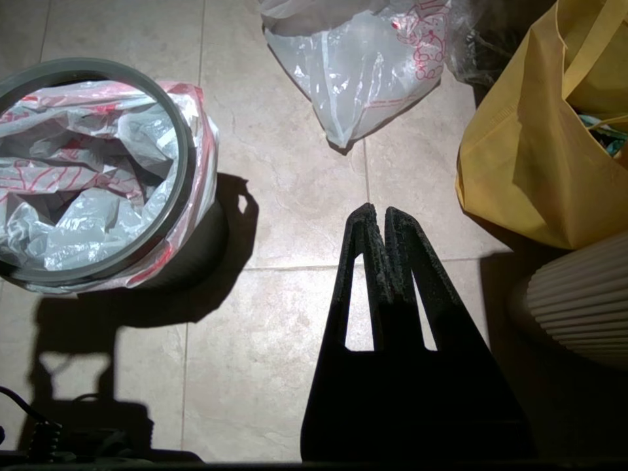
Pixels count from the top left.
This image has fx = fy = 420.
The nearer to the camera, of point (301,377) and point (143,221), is point (143,221).
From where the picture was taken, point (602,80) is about 48 cm away.
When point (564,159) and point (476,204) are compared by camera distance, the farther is point (476,204).
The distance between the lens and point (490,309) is 65 cm.
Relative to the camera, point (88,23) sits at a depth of 84 cm.
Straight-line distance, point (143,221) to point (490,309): 51 cm.
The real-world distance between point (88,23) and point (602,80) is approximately 88 cm.
